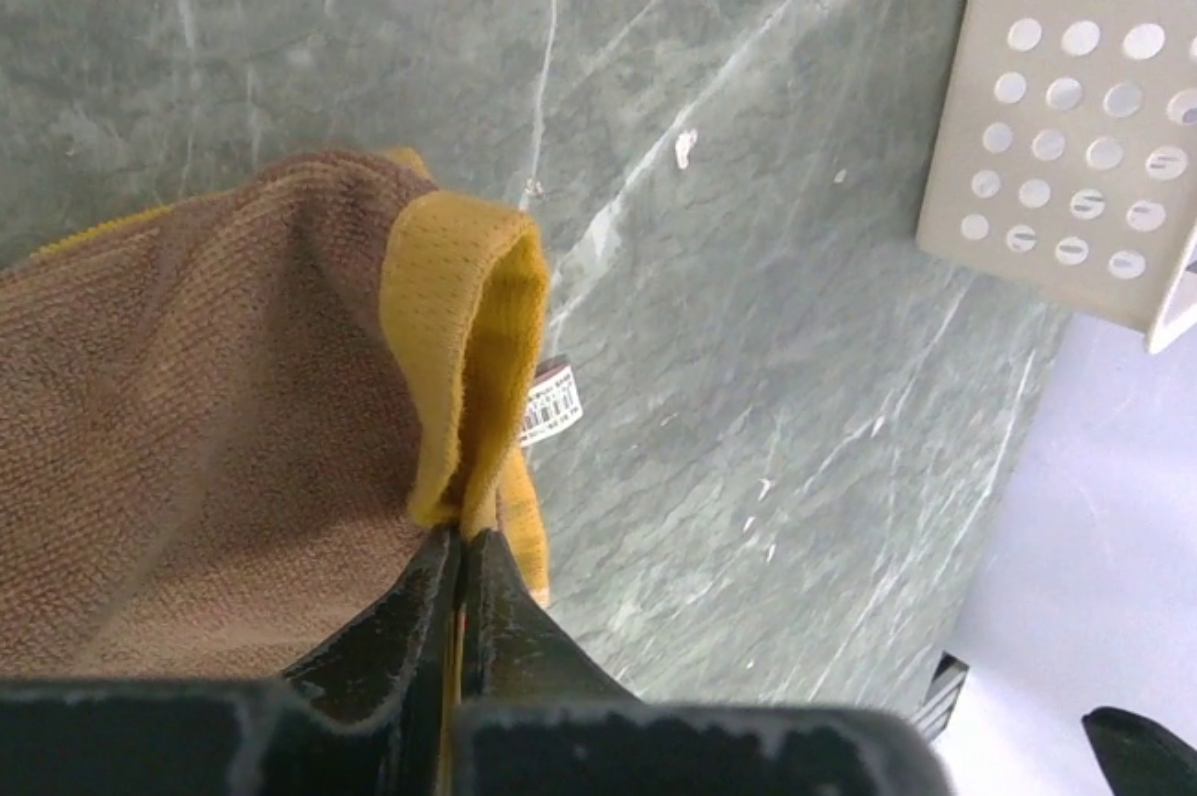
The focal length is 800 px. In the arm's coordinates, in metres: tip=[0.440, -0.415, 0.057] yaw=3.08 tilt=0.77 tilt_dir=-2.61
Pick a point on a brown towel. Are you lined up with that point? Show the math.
Brown towel: at (81, 472)
Where the gripper would land if it went straight down: (421, 499)
Gap right in the picture ≈ -0.057 m
Gap up in the picture ≈ 0.023 m
Picture right, in the arm's axes = (cos(yaw), sin(yaw)) = (cos(3.08), sin(3.08)) = (-0.998, 0.062)
Picture up, in the arm's axes = (-sin(yaw), cos(yaw)) = (-0.062, -0.998)
Move = gap right * picture right + gap up * picture up = -0.057 * (-0.998, 0.062) + 0.023 * (-0.062, -0.998) = (0.055, -0.026) m
Goal = tip + move = (0.440, -0.415) + (0.055, -0.026) = (0.495, -0.441) m
Length of the move = sqrt(0.055^2 + (-0.026)^2) = 0.061 m
Lined up (within 0.02 m)? 0.061 >= 0.02, so no
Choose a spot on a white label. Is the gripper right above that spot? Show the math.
White label: at (553, 413)
Where the gripper would land if it went straight down: (421, 499)
Gap right in the picture ≈ 0.057 m
Gap up in the picture ≈ -0.007 m, after correcting for the viewing angle (in raw pixels, the point is above the landing spot)
Picture right, in the arm's axes = (cos(yaw), sin(yaw)) = (cos(3.08), sin(3.08)) = (-0.998, 0.062)
Picture up, in the arm's axes = (-sin(yaw), cos(yaw)) = (-0.062, -0.998)
Move = gap right * picture right + gap up * picture up = 0.057 * (-0.998, 0.062) + (-0.007) * (-0.062, -0.998) = (-0.056, 0.011) m
Goal = tip + move = (0.440, -0.415) + (-0.056, 0.011) = (0.384, -0.404) m
Length of the move = sqrt((-0.056)^2 + 0.011^2) = 0.057 m
Lined up (within 0.02 m)? 0.057 >= 0.02, so no
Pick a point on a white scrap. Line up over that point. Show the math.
White scrap: at (687, 136)
Where the gripper would land if it went straight down: (421, 499)
Gap right in the picture ≈ 0.096 m
Gap up in the picture ≈ 0.061 m
Picture right, in the arm's axes = (cos(yaw), sin(yaw)) = (cos(3.08), sin(3.08)) = (-0.998, 0.062)
Picture up, in the arm's axes = (-sin(yaw), cos(yaw)) = (-0.062, -0.998)
Move = gap right * picture right + gap up * picture up = 0.096 * (-0.998, 0.062) + 0.061 * (-0.062, -0.998) = (-0.100, -0.055) m
Goal = tip + move = (0.440, -0.415) + (-0.100, -0.055) = (0.340, -0.470) m
Length of the move = sqrt((-0.100)^2 + (-0.055)^2) = 0.114 m
Lined up to begin with (within 0.02 m)? 0.114 >= 0.02, so no
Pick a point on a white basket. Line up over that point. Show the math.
White basket: at (1104, 87)
Where the gripper would land if it went straight down: (421, 499)
Gap right in the picture ≈ 0.213 m
Gap up in the picture ≈ 0.072 m
Picture right, in the arm's axes = (cos(yaw), sin(yaw)) = (cos(3.08), sin(3.08)) = (-0.998, 0.062)
Picture up, in the arm's axes = (-sin(yaw), cos(yaw)) = (-0.062, -0.998)
Move = gap right * picture right + gap up * picture up = 0.213 * (-0.998, 0.062) + 0.072 * (-0.062, -0.998) = (-0.217, -0.059) m
Goal = tip + move = (0.440, -0.415) + (-0.217, -0.059) = (0.223, -0.474) m
Length of the move = sqrt((-0.217)^2 + (-0.059)^2) = 0.225 m
Lined up to begin with (within 0.02 m)? 0.225 >= 0.02, so no
